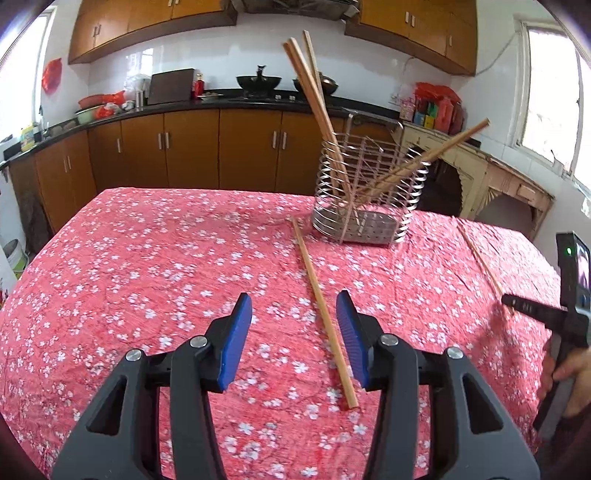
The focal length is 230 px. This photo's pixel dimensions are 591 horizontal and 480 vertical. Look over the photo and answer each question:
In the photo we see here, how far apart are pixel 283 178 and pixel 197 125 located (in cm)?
65.7

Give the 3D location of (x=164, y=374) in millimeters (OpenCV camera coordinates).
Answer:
(-46, 48, 60)

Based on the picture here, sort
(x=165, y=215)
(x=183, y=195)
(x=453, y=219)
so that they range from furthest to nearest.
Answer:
(x=453, y=219), (x=183, y=195), (x=165, y=215)

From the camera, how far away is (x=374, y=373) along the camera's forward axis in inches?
2.47

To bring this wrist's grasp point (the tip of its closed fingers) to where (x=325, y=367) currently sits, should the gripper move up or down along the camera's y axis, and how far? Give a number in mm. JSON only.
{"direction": "down", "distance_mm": 67}

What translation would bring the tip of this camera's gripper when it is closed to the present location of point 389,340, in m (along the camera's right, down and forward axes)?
(0.035, 0.002, -0.058)

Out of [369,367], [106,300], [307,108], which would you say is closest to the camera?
[369,367]

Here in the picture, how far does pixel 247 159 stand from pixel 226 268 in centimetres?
124.3

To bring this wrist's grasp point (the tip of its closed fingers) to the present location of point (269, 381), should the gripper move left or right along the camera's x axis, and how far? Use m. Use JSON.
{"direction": "left", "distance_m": 0.019}

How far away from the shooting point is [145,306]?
0.588 feet

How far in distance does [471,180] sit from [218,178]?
1407 mm

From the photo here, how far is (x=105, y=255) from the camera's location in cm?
22.0

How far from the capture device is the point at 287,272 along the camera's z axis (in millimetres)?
247

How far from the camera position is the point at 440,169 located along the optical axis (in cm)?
138.4

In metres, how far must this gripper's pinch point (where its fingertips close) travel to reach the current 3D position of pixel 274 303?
0.085

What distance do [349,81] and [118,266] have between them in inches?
78.23

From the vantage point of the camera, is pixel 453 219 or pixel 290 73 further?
pixel 290 73

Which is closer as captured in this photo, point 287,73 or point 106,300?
point 106,300

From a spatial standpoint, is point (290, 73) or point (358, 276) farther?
point (290, 73)

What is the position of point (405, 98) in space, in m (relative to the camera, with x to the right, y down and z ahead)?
(0.990, -1.266, 1.579)

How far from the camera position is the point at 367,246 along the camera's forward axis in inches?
12.01

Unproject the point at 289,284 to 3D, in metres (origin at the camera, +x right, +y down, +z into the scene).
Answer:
(-0.006, 0.046, 0.232)

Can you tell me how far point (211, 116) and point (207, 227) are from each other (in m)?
1.182

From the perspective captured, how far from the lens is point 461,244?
13.85 inches

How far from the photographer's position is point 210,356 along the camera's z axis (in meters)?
0.069

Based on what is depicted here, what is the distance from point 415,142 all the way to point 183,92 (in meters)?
1.754

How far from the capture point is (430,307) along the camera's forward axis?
0.723ft
